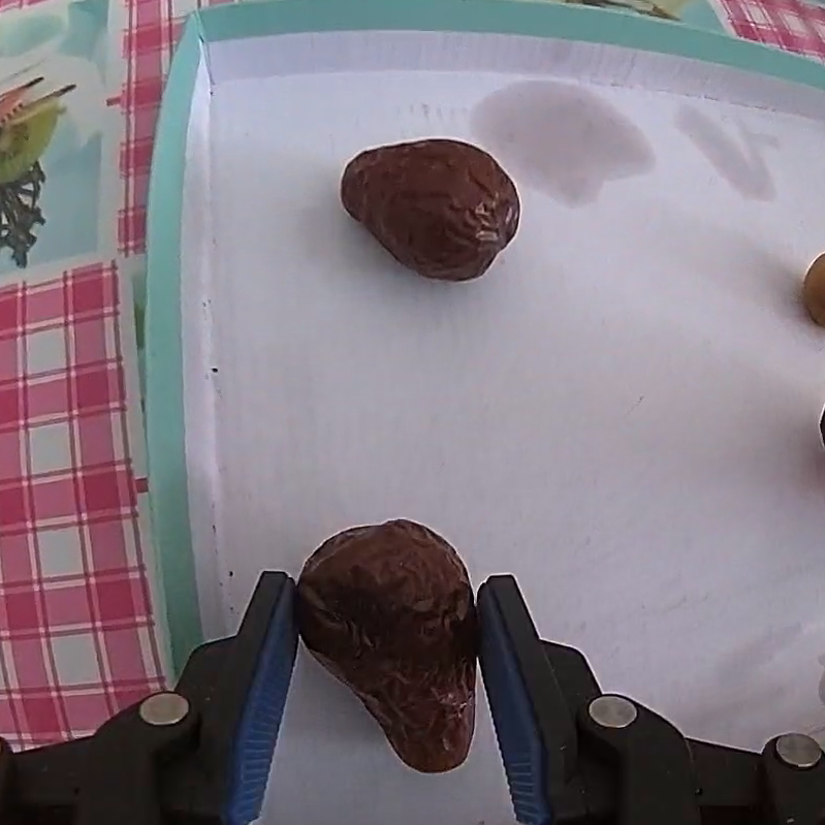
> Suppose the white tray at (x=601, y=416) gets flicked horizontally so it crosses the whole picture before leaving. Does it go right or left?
left
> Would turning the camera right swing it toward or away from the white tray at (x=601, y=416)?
toward
